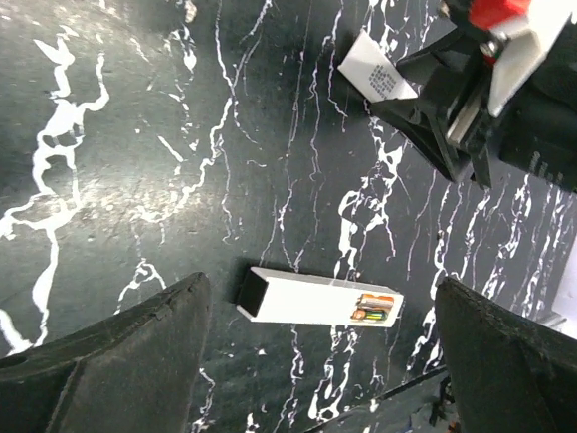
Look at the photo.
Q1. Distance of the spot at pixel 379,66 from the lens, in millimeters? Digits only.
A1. 290

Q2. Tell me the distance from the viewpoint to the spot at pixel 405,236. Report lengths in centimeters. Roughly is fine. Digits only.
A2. 37

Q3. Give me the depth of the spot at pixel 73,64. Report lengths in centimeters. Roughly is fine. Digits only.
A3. 19

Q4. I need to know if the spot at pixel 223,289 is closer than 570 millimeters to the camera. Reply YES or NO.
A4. YES

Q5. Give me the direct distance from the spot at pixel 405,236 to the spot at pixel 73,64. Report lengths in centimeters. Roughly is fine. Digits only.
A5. 27

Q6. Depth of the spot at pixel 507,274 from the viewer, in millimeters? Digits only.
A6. 528

